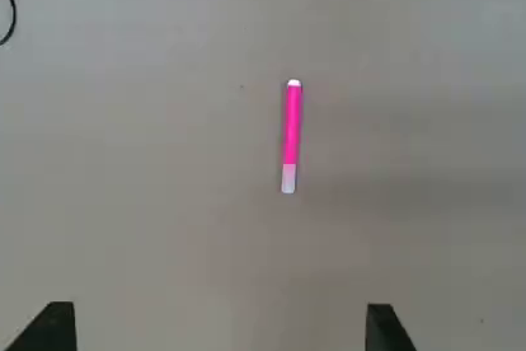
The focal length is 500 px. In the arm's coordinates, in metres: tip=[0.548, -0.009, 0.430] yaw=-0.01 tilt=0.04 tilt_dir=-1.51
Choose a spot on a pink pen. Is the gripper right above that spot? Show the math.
Pink pen: pixel (294, 87)
Going straight down, the gripper lands at: (248, 133)
Gap right in the picture: about 0.053 m
Gap up in the picture: about 0.055 m
Picture right, in the arm's axes = (cos(yaw), sin(yaw)) = (cos(-0.01), sin(-0.01)) = (1.000, -0.010)
Picture up, in the arm's axes = (-sin(yaw), cos(yaw)) = (0.010, 1.000)
Move = gap right * picture right + gap up * picture up = 0.053 * (1.000, -0.010) + 0.055 * (0.010, 1.000) = (0.054, 0.054) m
New position = tip + move = (0.548, -0.009) + (0.054, 0.054) = (0.602, 0.045) m
Distance to move = sqrt(0.054^2 + 0.054^2) = 0.076 m
Lined up (within 0.02 m)? 0.076 >= 0.02, so no
